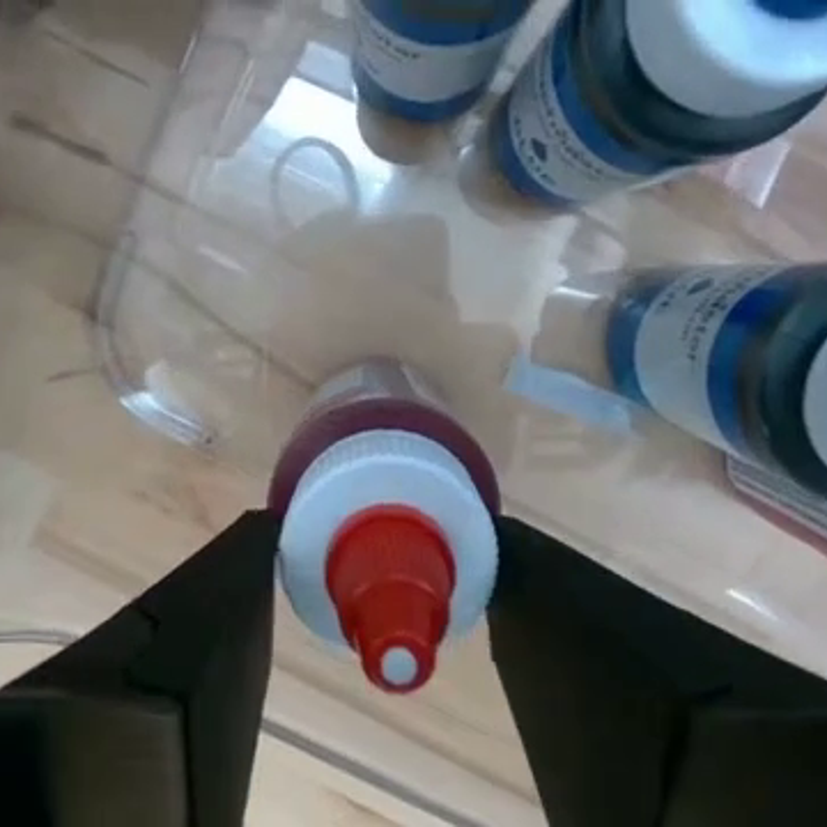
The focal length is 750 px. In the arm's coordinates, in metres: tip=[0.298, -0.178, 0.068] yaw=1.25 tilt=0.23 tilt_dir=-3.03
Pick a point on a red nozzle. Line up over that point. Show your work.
Red nozzle: pixel (384, 563)
Where the gripper would land: (384, 544)
Gap right in the picture ≈ 0.000 m
Gap up in the picture ≈ 0.006 m (measured in the arm's xy plane; from this camera angle, the point appears below the landing spot)
Picture right, in the arm's axes = (cos(yaw), sin(yaw)) = (cos(1.25), sin(1.25)) = (0.315, 0.949)
Picture up, in the arm's axes = (-sin(yaw), cos(yaw)) = (-0.949, 0.315)
Move = gap right · picture right + gap up · picture up = 0.000 · (0.315, 0.949) + 0.006 · (-0.949, 0.315) = (-0.006, 0.002) m
New position = tip + move = (0.298, -0.178) + (-0.006, 0.002) = (0.292, -0.176) m
Length of the move = √((-0.006)² + 0.002²) = 0.006 m
Lined up before moving (within 0.02 m)? 0.006 < 0.02, so yes
